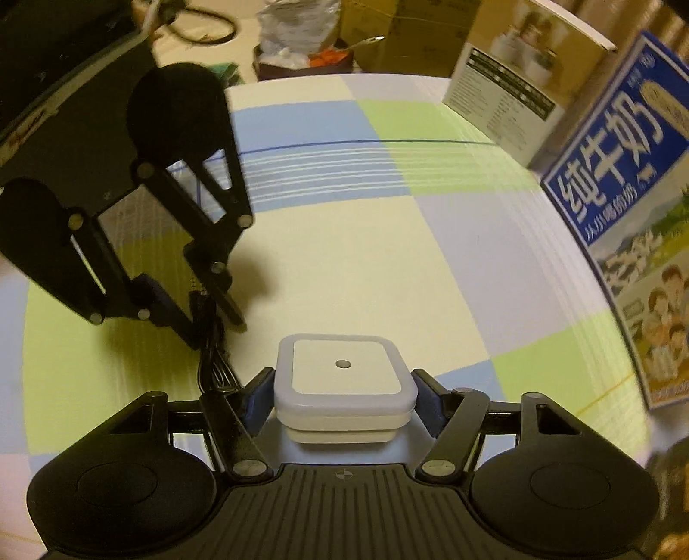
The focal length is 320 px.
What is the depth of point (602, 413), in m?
0.19
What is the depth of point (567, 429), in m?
0.06
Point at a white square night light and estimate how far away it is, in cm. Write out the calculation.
Location: (344, 387)
Opposite edges: (274, 388), (416, 388)
Apparent size = 416 - 274 = 142 px
Actual size ≈ 5.1 cm
Distance from the camera = focal length · actual size / apparent size = 320 · 5.1 / 142 = 11.5 cm
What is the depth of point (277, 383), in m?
0.11
